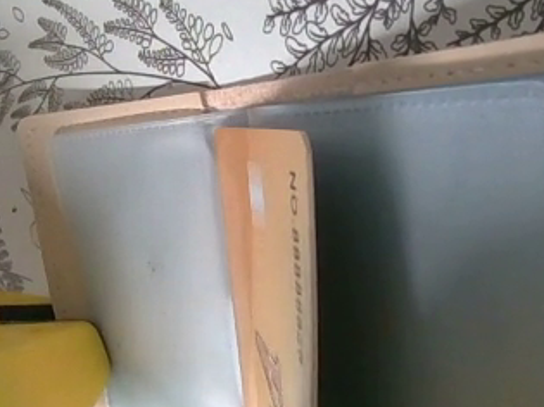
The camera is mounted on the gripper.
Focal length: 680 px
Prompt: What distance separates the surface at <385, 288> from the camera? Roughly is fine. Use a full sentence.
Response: The surface at <385, 288> has a depth from the camera of 10 centimeters.

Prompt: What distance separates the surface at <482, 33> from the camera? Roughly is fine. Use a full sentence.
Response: The surface at <482, 33> has a depth from the camera of 9 centimeters.

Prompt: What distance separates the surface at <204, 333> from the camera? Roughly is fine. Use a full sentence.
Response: The surface at <204, 333> has a depth from the camera of 13 centimeters.

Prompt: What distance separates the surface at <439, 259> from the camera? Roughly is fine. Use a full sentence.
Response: The surface at <439, 259> has a depth from the camera of 9 centimeters.

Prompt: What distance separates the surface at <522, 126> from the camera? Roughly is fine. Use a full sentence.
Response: The surface at <522, 126> has a depth from the camera of 8 centimeters.

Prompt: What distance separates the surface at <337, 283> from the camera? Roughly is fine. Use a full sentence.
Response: The surface at <337, 283> has a depth from the camera of 11 centimeters.

